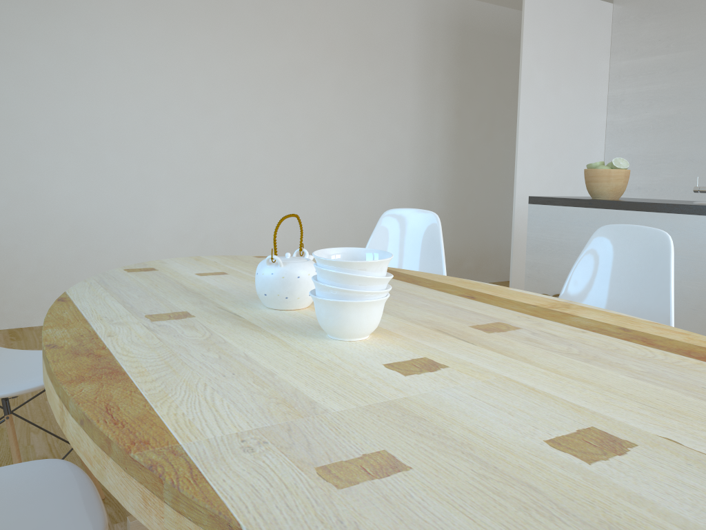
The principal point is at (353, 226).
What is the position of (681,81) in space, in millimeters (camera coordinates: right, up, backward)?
(2292, 1008, -4256)

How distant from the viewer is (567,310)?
1428 mm

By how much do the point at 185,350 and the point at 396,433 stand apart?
456 mm

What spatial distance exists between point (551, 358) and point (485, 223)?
5.09m

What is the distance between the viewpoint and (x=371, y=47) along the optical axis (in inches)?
203

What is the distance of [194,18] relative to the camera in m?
4.36

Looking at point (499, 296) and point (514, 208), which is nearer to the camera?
point (499, 296)

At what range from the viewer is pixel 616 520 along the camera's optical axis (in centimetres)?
55

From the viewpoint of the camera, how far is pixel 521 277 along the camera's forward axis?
14.5 feet

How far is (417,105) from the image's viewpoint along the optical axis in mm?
5470

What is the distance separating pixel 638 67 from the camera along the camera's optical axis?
14.8 ft

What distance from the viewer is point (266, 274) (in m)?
1.34

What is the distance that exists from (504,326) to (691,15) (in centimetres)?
392

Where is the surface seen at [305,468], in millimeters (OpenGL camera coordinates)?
(-49, -249, -629)

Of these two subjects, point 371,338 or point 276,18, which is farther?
point 276,18

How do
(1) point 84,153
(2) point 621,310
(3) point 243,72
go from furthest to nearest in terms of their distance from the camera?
(3) point 243,72, (1) point 84,153, (2) point 621,310

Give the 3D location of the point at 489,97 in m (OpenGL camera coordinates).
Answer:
(1.32, 1.25, -5.92)

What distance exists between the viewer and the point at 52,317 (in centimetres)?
124

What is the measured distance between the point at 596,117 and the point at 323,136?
7.04ft

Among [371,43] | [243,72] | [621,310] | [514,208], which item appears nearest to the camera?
[621,310]

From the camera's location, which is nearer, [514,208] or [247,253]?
[514,208]

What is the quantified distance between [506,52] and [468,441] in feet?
19.0

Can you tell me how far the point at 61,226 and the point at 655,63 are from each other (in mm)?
4292
